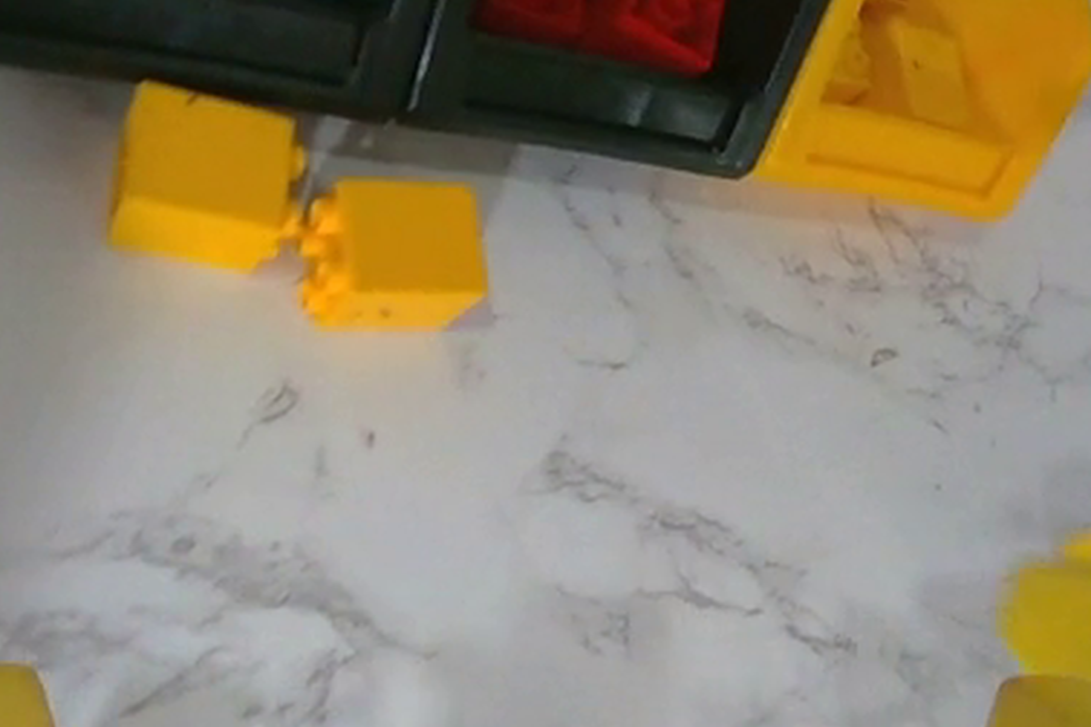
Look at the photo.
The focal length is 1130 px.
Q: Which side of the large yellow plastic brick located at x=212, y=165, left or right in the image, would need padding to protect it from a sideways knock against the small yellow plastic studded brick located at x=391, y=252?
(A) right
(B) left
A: (A)
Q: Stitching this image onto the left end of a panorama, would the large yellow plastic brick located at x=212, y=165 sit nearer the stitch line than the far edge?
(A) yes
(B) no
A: (B)
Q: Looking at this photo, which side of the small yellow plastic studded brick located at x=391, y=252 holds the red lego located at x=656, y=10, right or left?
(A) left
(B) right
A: (B)
